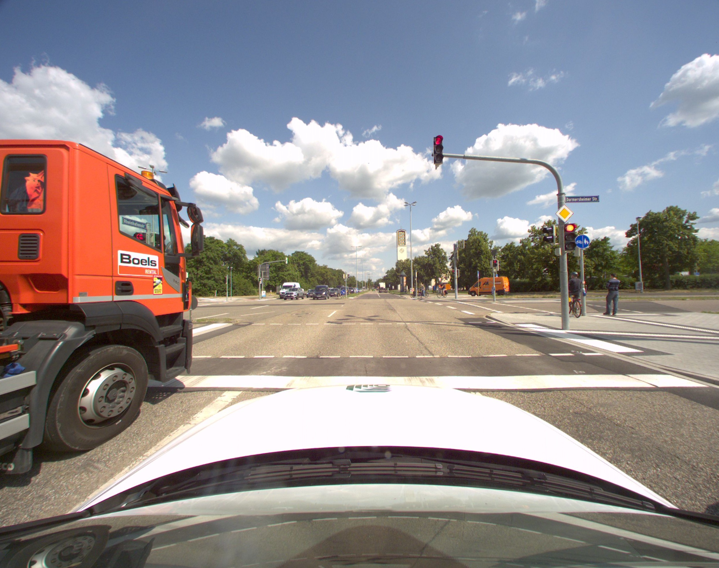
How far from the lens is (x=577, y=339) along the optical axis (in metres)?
6.85

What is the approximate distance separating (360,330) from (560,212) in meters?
7.18

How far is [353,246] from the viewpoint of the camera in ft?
190

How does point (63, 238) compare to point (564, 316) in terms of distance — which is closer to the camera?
point (63, 238)

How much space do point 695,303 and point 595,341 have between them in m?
15.4

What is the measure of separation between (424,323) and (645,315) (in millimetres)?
9294

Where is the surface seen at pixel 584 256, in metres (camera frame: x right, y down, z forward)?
(29.02, -3.39, 35.42)

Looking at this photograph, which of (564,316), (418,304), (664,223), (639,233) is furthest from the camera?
(639,233)

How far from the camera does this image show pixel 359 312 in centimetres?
1433

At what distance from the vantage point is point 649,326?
8.34 meters

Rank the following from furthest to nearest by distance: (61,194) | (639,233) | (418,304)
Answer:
(639,233), (418,304), (61,194)

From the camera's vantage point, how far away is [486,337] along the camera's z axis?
747 centimetres

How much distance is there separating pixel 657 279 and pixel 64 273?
166ft

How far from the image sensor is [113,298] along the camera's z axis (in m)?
2.78

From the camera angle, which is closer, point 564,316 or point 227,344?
point 227,344

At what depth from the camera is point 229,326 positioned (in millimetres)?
9864

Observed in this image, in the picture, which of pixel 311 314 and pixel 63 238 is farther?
pixel 311 314

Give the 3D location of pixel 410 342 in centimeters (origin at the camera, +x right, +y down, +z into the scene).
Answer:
(120, 153, 697)

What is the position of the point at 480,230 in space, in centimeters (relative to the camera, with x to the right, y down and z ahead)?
(2422, -1078, 5641)

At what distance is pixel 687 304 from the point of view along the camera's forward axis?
48.3ft

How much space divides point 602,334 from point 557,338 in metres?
1.39

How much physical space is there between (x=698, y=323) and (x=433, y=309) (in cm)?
961

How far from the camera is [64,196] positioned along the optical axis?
2.43m
